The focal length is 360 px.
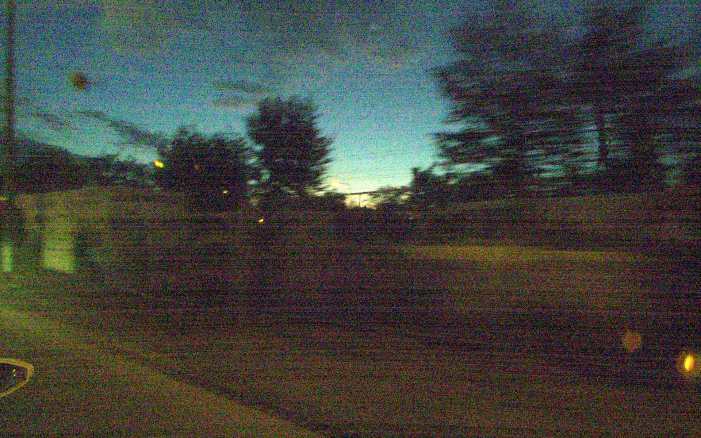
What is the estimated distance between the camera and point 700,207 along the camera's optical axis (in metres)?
3.96

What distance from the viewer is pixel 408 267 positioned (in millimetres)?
5150

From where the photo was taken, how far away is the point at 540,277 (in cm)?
413

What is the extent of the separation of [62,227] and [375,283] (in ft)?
35.7

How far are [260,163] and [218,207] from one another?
148 inches

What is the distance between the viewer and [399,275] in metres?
4.83

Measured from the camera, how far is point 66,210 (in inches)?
474

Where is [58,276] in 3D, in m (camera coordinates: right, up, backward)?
(-8.28, -1.40, -10.16)

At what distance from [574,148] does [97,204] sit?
16615 mm

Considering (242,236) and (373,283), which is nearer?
(373,283)

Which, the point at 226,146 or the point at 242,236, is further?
the point at 226,146

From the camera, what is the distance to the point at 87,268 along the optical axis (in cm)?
973

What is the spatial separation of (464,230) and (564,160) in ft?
32.8

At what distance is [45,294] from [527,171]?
16.4 meters

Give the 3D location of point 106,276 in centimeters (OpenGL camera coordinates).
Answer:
(-624, -125, -917)

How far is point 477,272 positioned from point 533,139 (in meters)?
12.2

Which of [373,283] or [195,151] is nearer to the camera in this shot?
[373,283]

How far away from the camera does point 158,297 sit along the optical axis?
7448mm

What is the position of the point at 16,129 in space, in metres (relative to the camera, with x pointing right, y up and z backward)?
(-11.56, 3.19, -12.38)

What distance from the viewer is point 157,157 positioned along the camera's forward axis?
29.4m

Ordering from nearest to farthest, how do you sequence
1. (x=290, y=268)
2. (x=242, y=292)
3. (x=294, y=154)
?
1. (x=290, y=268)
2. (x=242, y=292)
3. (x=294, y=154)

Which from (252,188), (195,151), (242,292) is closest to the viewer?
(242,292)

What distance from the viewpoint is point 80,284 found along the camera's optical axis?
9.47 meters
